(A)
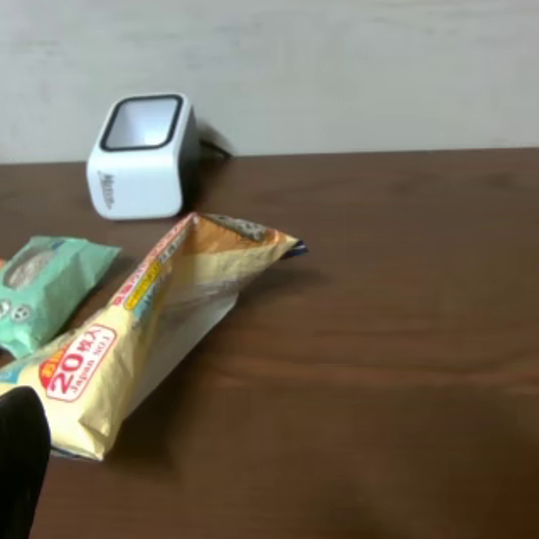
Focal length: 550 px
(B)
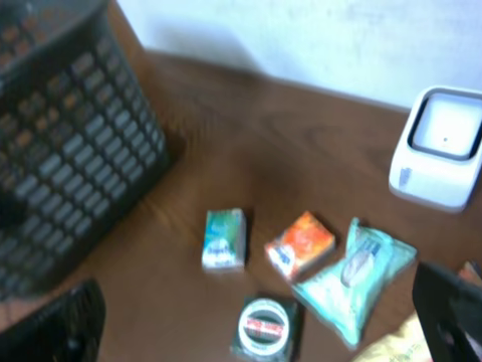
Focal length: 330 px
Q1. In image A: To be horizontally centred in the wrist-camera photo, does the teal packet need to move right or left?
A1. right

